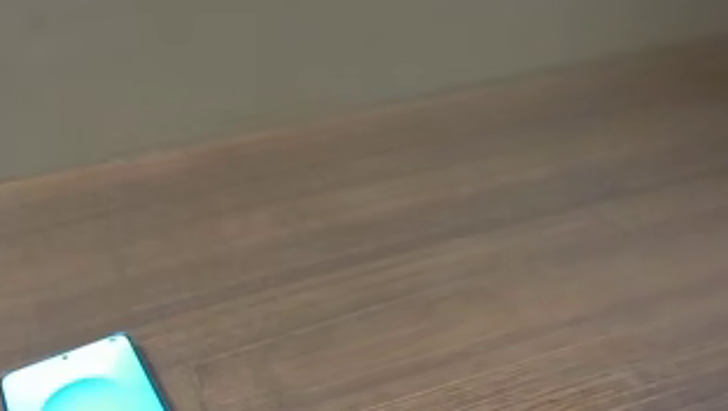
Q: Which one is deeper in the image, pixel <164, 234> or pixel <372, 108>?
A: Pixel <372, 108>, I'd say.
Q: How far is pixel <75, 29> from where the picture was taken?
A: That's 0.556 m.
Q: Give me the depth of pixel <516, 40>.
A: Roughly 0.725 m.
Q: Please report the distance between the lens and pixel <626, 374>.
A: Looks like 0.371 m.
Q: the depth at pixel <306, 176>?
A: The depth is 0.572 m.
Q: Give me the depth of pixel <159, 216>.
A: Approximately 0.525 m.
Q: Can you measure pixel <516, 40> to pixel <75, 29>?
A: About 0.397 m, straight-line.
Q: How far is pixel <164, 234> located from pixel <372, 108>?
A: Looks like 0.256 m.
